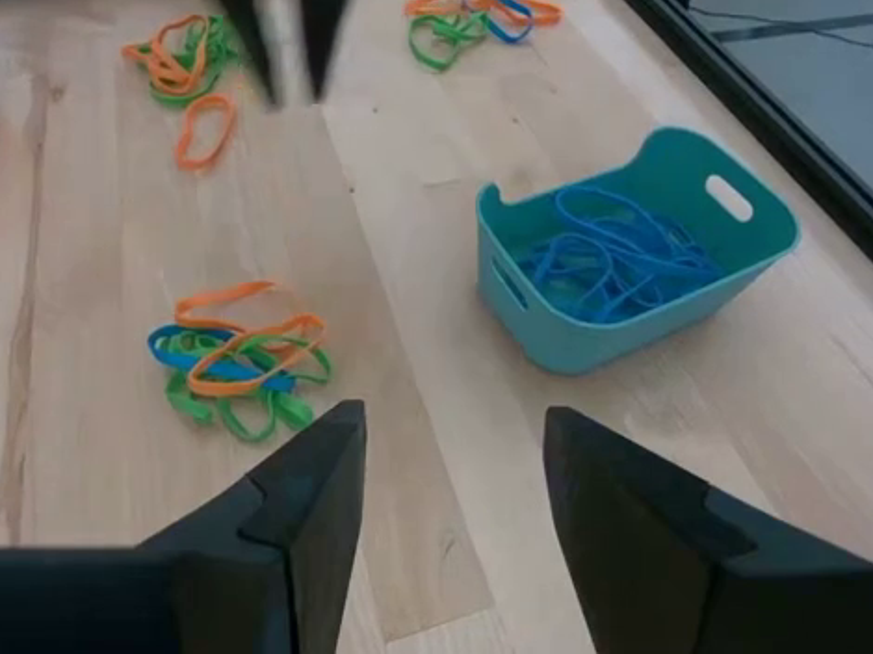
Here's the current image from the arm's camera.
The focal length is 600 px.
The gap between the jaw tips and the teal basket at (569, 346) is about 18.3 centimetres.
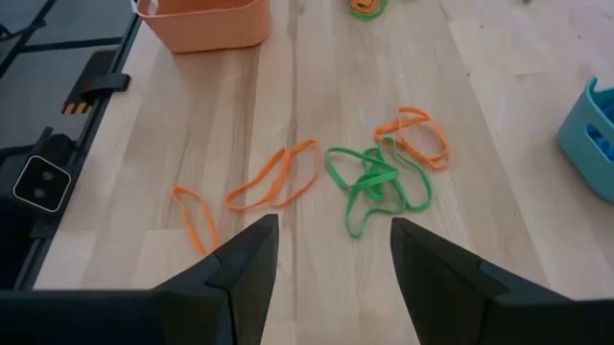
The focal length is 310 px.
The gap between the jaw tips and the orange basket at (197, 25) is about 34.5 centimetres.
